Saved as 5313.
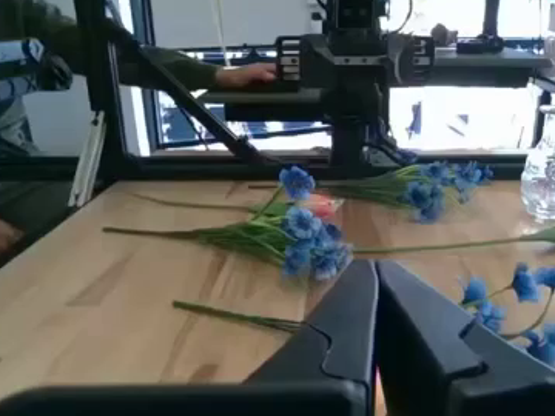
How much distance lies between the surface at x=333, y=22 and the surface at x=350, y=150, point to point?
~210 millimeters.
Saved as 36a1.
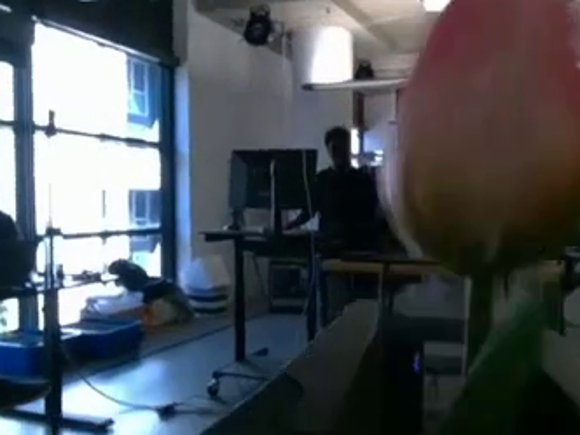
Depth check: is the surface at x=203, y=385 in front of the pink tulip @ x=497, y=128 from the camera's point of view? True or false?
False.
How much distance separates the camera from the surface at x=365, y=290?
~3286 millimeters.
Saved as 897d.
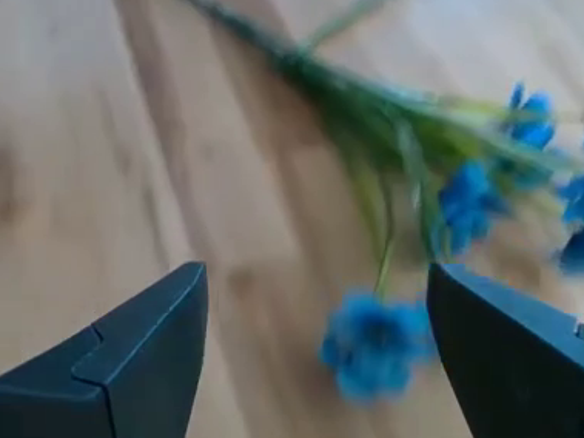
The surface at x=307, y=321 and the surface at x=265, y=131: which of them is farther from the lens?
The surface at x=265, y=131.
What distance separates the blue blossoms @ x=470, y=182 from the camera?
~212 millimeters.
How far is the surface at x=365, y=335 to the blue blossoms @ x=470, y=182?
~81 millimeters.
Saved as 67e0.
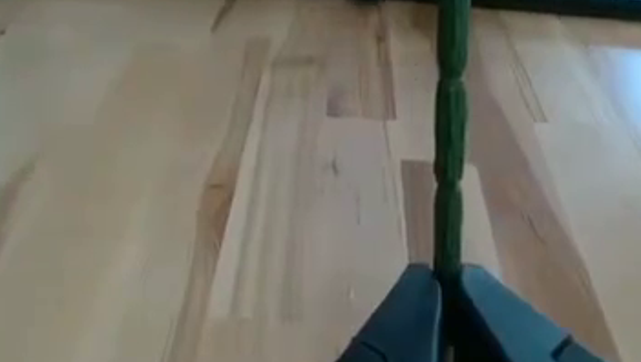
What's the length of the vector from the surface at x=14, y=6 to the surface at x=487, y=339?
~485 millimeters.
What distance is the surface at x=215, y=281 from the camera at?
~267 millimeters.
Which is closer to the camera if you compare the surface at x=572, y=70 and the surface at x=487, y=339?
The surface at x=487, y=339.
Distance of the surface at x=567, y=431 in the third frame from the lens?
~65 millimeters.
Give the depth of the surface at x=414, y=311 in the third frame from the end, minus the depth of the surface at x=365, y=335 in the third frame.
2987 millimeters.
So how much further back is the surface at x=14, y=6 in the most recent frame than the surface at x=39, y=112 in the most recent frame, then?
~104 millimeters.
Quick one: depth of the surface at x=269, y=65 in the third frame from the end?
~5781 millimeters.
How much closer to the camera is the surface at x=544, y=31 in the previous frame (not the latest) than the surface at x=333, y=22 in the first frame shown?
225 millimeters.
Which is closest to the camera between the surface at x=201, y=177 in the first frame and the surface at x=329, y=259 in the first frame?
The surface at x=329, y=259 in the first frame.
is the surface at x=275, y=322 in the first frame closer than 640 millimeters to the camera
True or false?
True.
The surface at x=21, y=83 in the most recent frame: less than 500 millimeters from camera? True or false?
True.
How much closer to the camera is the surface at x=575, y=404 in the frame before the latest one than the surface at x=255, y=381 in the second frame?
3594 millimeters.
